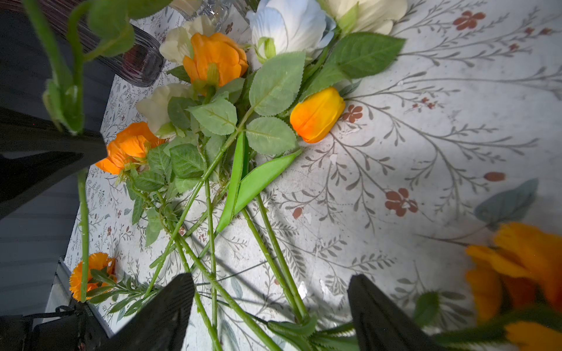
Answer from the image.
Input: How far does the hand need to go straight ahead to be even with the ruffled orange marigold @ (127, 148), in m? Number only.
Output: 0.231
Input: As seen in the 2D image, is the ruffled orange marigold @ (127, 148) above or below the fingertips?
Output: Above.
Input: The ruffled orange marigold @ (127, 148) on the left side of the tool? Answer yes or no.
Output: Yes.
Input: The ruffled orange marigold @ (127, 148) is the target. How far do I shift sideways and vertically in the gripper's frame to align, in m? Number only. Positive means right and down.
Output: [-0.232, 0.021]
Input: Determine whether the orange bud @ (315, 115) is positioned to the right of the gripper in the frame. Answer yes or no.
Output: Yes.
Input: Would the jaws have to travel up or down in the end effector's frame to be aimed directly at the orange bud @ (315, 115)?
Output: up
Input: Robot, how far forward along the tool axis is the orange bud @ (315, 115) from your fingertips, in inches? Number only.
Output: 3.7
